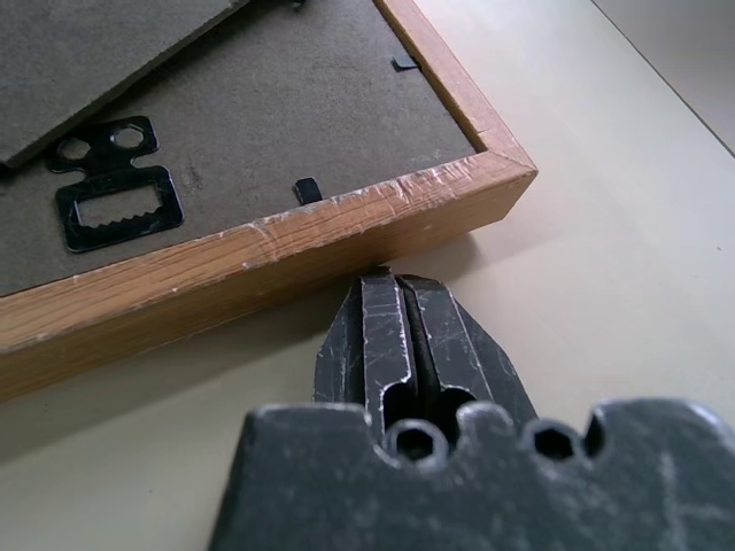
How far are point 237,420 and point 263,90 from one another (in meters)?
0.077

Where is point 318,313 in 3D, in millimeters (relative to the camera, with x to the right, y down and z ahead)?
(-10, 9, 102)

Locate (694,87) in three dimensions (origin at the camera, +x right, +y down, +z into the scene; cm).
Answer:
(12.7, -7.1, 17.1)

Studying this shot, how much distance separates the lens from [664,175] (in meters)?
0.143

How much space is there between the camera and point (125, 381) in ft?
0.302

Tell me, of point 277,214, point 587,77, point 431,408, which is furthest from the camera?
point 587,77

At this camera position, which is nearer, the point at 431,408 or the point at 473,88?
the point at 431,408

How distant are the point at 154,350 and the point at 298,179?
48 millimetres

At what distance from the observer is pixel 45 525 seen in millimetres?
79

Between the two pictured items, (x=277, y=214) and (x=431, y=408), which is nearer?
(x=431, y=408)

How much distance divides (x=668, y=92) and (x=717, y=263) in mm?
77

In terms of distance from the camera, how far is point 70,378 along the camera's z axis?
0.288 ft

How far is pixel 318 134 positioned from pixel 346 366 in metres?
0.061

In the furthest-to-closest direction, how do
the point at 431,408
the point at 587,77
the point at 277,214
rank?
the point at 587,77 > the point at 277,214 > the point at 431,408

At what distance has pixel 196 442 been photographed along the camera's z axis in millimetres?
90

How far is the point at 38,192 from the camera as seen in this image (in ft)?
0.294

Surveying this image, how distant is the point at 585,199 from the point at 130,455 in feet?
0.435

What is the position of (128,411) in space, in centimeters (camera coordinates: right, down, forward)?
(-4.7, 2.7, 9.0)

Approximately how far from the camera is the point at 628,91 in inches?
6.43

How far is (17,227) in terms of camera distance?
0.084 meters

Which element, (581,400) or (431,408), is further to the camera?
(581,400)

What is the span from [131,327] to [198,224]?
0.079ft

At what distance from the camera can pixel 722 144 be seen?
15.6 cm
